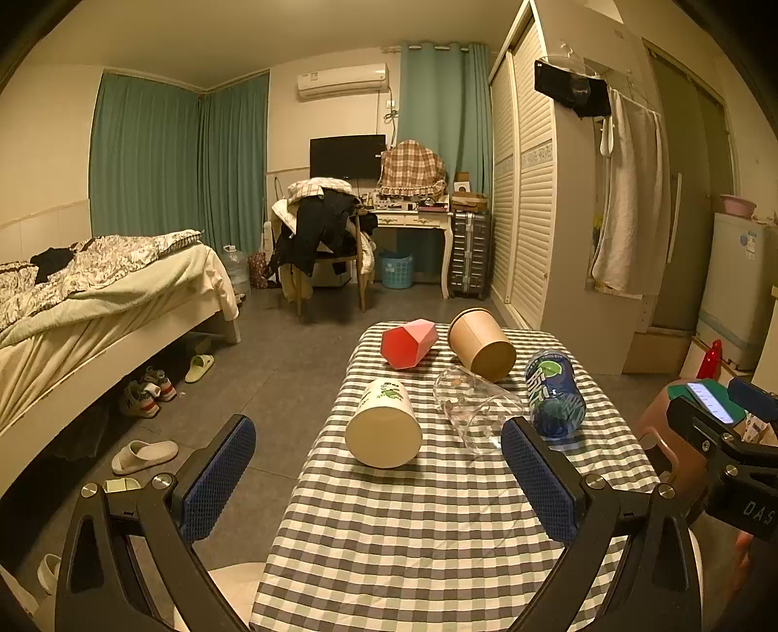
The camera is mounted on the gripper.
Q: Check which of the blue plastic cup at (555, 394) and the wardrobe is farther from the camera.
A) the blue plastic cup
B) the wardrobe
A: B) the wardrobe
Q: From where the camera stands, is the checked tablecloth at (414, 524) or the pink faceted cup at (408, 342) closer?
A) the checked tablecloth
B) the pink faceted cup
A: A) the checked tablecloth
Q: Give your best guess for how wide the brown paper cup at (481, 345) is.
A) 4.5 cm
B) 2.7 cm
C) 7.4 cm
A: C) 7.4 cm
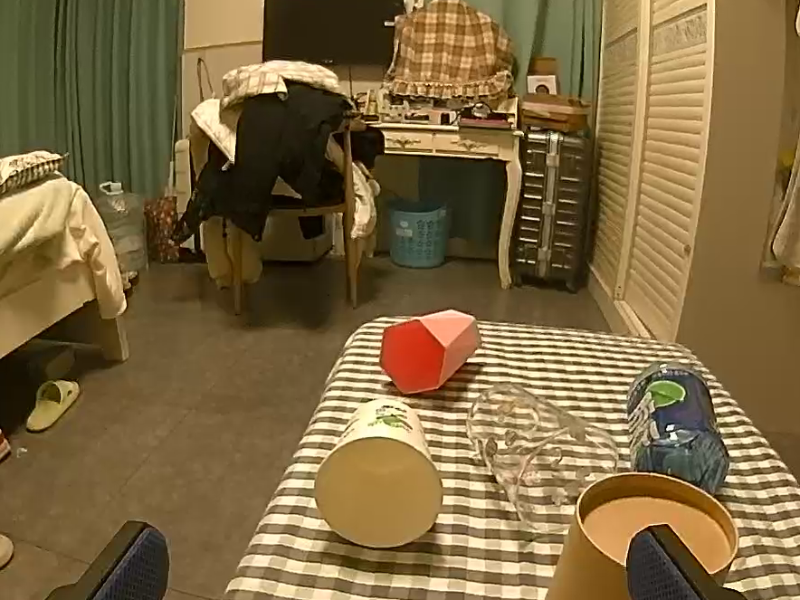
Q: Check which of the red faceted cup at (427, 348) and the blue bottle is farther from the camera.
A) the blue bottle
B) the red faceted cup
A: B) the red faceted cup
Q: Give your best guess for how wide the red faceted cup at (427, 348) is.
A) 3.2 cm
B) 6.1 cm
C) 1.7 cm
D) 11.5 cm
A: B) 6.1 cm
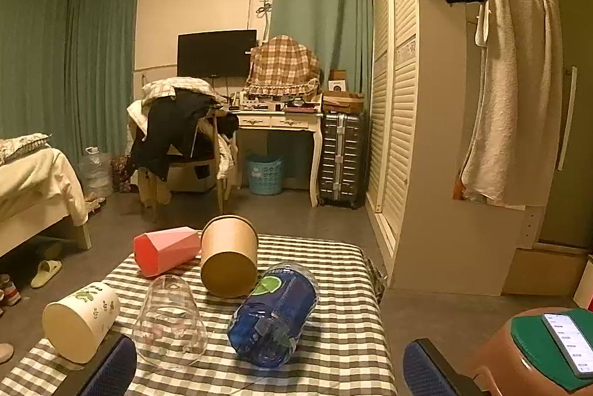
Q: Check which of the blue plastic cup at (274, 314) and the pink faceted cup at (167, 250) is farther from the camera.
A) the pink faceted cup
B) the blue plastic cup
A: A) the pink faceted cup
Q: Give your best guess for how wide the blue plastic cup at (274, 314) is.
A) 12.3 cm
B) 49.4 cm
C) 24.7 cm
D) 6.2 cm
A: D) 6.2 cm
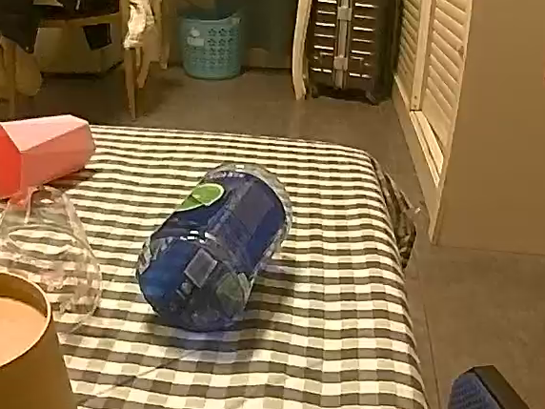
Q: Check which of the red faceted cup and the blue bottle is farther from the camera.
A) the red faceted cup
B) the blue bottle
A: A) the red faceted cup
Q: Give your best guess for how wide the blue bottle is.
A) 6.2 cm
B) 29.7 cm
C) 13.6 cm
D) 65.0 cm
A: A) 6.2 cm
